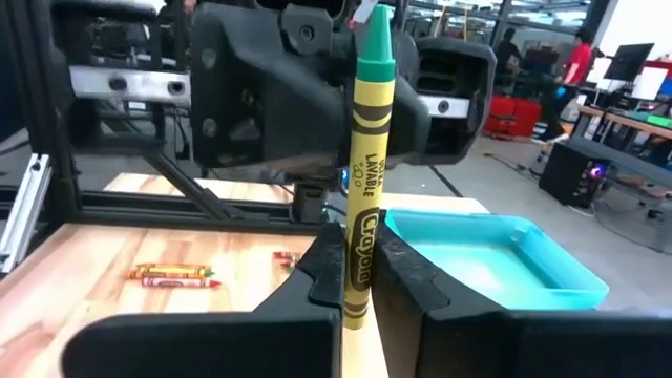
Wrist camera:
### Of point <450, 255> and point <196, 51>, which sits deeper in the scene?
point <450, 255>

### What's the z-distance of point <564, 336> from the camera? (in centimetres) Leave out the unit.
3.5

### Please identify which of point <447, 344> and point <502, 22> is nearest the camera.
point <447, 344>

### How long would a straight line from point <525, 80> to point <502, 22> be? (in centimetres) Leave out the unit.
89.4

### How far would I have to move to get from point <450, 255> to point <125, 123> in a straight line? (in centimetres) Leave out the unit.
52.1

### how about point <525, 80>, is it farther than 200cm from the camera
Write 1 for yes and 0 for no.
1

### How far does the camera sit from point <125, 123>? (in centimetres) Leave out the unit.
14.6

